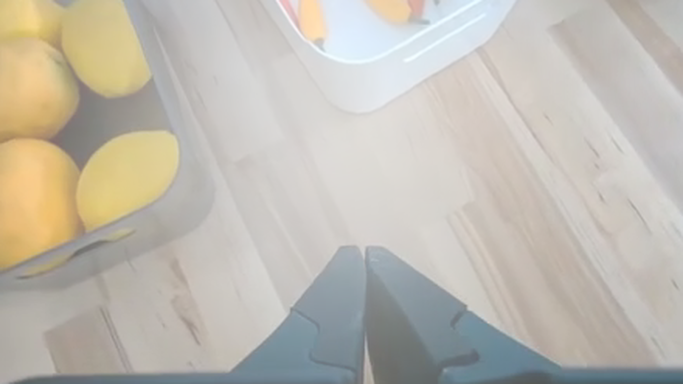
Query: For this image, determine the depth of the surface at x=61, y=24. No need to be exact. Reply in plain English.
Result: It's about 29 centimetres away.
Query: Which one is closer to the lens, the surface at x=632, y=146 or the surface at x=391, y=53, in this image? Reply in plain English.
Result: That's the surface at x=391, y=53.
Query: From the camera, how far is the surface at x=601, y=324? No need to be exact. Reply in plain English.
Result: The depth is 28 centimetres.
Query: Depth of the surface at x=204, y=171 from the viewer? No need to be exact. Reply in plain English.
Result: 30 centimetres.
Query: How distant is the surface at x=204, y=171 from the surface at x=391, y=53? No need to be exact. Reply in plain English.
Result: My estimate is 14 centimetres.
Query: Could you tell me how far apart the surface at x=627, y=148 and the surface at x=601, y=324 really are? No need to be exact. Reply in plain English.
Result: About 10 centimetres apart.
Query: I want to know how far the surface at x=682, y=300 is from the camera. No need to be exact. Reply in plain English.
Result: It's about 28 centimetres away.
